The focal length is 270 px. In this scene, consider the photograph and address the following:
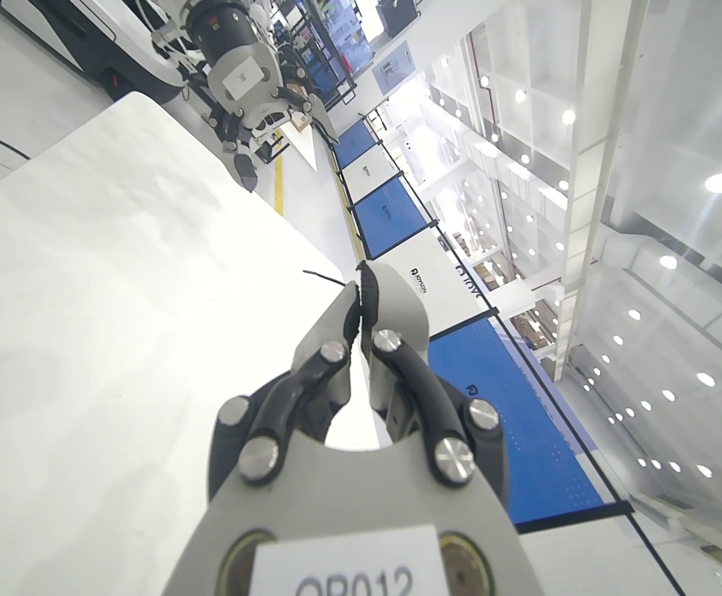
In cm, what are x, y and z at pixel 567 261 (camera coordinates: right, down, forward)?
(375.6, -43.5, 472.6)

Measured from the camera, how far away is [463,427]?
6.4 cm

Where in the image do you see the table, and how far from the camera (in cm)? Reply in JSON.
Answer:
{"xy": [113, 255], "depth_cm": 25.5}

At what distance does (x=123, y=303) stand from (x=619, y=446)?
28.933 ft

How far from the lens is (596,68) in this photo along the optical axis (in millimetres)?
2823

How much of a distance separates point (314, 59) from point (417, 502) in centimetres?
483.2

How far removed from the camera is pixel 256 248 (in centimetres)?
47.2

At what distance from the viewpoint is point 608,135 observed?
10.856 feet

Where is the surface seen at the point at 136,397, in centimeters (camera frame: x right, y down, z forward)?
(-19.8, 9.7, 21.6)

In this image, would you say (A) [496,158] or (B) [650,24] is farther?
(A) [496,158]

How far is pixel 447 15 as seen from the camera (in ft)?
13.10

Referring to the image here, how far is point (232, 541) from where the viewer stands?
0.05 meters

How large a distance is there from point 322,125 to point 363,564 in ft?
1.09

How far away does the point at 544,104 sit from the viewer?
12.926 ft

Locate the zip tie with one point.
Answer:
(323, 277)

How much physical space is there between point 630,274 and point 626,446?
423.5 centimetres

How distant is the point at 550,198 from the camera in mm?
4511

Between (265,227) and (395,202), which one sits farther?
(395,202)
